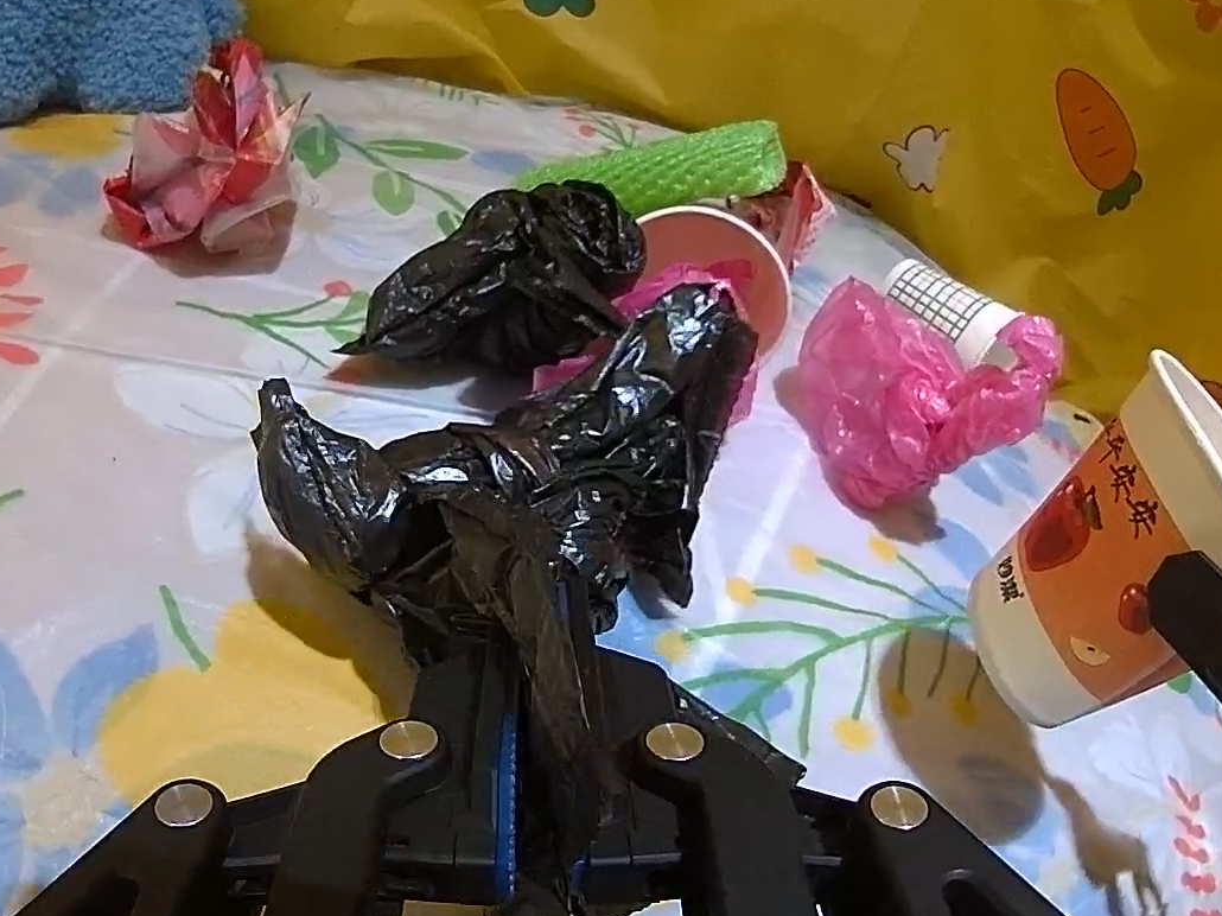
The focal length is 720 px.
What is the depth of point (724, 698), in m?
0.171
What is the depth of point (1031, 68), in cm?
47.4
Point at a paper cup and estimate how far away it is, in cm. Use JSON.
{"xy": [692, 234], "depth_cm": 24.8}
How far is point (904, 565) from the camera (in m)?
0.237
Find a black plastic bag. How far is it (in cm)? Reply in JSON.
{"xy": [514, 292], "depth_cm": 20.8}
